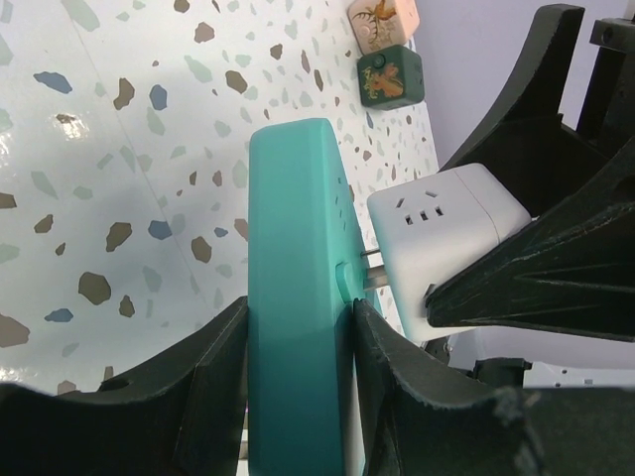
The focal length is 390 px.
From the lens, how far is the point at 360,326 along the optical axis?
0.109 meters

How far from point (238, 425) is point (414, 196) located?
116 millimetres

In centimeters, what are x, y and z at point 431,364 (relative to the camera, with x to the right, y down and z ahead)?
(2.3, 2.7, 8.4)

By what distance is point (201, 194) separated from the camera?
0.857 ft

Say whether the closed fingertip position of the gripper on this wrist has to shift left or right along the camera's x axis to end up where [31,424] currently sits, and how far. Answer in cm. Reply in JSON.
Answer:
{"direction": "left", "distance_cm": 1.9}

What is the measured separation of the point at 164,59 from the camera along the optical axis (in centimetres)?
24.1

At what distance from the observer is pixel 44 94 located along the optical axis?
0.612 ft

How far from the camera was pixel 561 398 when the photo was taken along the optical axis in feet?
0.107

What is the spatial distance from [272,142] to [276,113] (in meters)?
0.193

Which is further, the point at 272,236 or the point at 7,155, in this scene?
the point at 7,155

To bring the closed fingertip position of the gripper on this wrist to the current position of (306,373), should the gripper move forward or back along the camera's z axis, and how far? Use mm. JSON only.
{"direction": "back", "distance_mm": 31}

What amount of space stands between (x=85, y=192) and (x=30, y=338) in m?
0.075

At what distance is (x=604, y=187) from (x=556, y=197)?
0.276ft

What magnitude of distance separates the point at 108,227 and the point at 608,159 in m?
0.247

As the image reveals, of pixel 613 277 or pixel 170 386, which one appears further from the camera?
pixel 613 277

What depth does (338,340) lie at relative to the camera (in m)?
0.123

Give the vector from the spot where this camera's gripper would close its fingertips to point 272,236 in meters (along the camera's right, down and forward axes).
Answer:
(-0.010, -0.026, -0.013)

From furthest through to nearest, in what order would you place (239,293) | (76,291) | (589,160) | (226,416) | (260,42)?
(260,42), (239,293), (76,291), (589,160), (226,416)

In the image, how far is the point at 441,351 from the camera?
60.0 centimetres

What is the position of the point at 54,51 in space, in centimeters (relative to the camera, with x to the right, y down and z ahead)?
(-13.4, -9.5, 19.1)

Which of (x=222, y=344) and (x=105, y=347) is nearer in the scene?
(x=222, y=344)

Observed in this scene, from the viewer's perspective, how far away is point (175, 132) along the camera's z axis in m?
0.246

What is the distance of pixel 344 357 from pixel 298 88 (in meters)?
0.286

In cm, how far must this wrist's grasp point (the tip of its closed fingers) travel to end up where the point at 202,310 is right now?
13.5

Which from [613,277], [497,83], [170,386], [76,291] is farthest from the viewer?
[497,83]

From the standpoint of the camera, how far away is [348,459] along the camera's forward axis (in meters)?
0.115

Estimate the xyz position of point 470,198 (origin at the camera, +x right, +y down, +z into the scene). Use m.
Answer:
(0.060, -0.017, 0.157)
